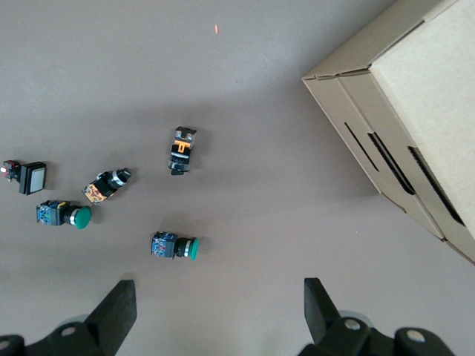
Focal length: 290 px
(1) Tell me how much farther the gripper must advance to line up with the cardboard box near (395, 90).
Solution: 5.7 centimetres more.
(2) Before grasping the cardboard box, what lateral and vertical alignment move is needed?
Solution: About 12.5 centimetres right and 11.8 centimetres up.
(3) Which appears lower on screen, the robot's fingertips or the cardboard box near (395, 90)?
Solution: The robot's fingertips are lower in the picture.
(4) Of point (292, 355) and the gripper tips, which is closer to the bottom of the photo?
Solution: Point (292, 355) is nearer the bottom of the photo than the gripper tips.
